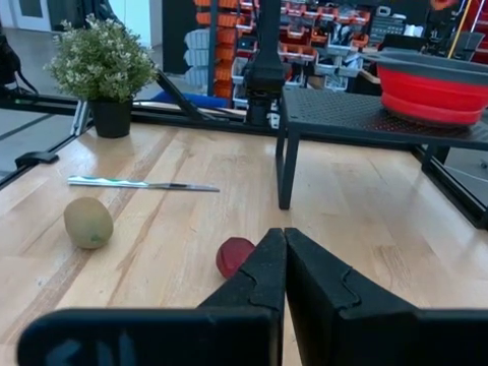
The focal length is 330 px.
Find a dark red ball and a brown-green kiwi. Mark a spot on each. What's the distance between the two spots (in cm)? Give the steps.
Dark red ball: pixel (235, 249), depth ≈ 34.4 cm
Brown-green kiwi: pixel (86, 215), depth ≈ 36.3 cm
Difference in the image plane ≈ 16.9 cm
Depth difference = 36.3 - 34.4 = 1.9 cm
Distance = sqrt(difference in the image plane^2 + depth difference^2) = sqrt(16.9^2 + 1.9^2) = 17.0 cm
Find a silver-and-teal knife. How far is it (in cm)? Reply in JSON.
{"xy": [77, 179], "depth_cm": 50.0}
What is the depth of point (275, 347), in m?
0.037
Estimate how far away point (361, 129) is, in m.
0.429
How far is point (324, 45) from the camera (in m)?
2.139
